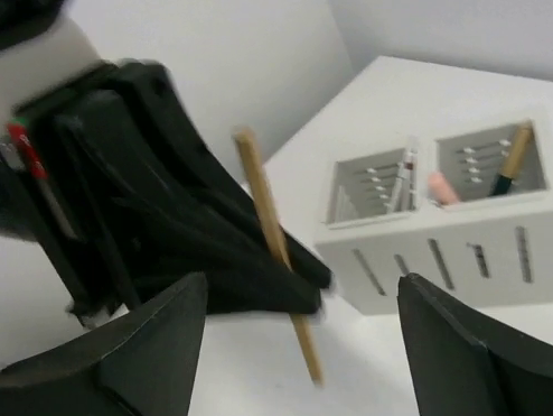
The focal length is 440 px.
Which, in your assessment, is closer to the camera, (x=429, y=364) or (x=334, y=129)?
(x=429, y=364)

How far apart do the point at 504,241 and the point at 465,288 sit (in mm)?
73

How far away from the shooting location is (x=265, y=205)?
17.3 centimetres

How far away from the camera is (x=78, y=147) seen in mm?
158

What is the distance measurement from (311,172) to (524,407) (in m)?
0.575

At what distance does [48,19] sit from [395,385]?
0.359 meters

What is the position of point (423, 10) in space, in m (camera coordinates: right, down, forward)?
(0.211, -0.282, 0.620)

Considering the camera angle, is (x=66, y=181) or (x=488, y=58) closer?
(x=66, y=181)

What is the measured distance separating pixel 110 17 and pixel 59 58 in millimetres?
503

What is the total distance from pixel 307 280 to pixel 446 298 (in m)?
0.081

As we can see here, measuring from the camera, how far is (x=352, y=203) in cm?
43.4

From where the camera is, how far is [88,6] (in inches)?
23.69

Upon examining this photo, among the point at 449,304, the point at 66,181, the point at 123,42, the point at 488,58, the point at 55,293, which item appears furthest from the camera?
the point at 55,293

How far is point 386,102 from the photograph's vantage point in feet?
2.153

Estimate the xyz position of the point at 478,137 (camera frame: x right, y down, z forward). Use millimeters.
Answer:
(167, -58, 353)

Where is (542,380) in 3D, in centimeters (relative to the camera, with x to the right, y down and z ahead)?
(3.8, 2.5, 5.9)

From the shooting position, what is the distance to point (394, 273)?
37.0cm

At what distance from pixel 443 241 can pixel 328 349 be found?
0.572 ft

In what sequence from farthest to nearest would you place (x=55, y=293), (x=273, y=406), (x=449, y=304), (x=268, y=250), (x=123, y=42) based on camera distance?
(x=55, y=293) > (x=123, y=42) > (x=273, y=406) > (x=268, y=250) > (x=449, y=304)

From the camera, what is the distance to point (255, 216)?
18.8 centimetres

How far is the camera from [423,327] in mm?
118

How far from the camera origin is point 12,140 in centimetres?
15.5
